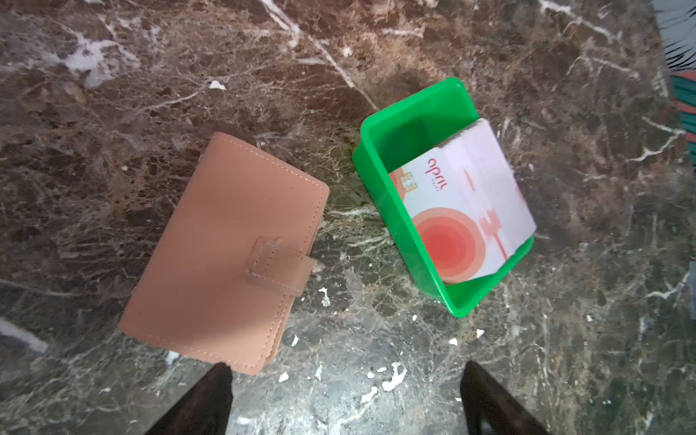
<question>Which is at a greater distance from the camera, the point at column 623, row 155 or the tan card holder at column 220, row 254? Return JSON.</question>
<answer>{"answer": "point at column 623, row 155"}</answer>
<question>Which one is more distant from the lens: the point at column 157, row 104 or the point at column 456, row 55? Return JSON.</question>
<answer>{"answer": "point at column 456, row 55"}</answer>
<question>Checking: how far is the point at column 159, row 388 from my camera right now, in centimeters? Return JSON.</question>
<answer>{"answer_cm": 14.4}</answer>
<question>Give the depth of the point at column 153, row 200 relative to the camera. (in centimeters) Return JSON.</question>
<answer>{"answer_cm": 15.4}</answer>
